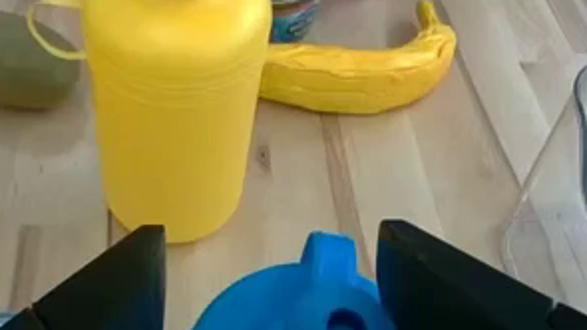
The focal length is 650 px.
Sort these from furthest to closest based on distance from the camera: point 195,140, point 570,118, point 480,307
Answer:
1. point 570,118
2. point 195,140
3. point 480,307

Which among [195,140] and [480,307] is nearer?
[480,307]

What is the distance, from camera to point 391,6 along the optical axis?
46.2 centimetres

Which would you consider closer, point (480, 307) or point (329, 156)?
point (480, 307)

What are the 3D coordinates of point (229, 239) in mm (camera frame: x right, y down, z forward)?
(-33, 38, 329)

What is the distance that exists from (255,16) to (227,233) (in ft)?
0.44

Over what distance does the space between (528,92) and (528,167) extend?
0.208 ft

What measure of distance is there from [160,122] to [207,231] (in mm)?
89

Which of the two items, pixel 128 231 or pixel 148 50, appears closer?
pixel 148 50

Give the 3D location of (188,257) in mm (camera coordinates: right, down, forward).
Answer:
(-53, 46, 320)

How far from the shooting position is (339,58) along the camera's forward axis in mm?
372

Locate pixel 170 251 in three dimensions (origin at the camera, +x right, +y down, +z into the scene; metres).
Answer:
(-0.062, 0.043, 0.320)

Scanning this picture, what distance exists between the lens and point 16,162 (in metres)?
0.34

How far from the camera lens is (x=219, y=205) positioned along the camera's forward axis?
0.31 meters

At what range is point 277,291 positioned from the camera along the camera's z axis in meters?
0.12

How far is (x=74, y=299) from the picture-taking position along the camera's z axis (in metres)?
0.07

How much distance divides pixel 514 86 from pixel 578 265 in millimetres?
128

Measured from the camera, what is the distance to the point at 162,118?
0.25 metres

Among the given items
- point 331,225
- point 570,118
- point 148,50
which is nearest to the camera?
point 148,50

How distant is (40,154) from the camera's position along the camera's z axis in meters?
0.34

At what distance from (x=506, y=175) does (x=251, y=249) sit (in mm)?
157

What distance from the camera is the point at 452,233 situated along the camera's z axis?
1.164ft

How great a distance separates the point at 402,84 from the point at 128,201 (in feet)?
0.57
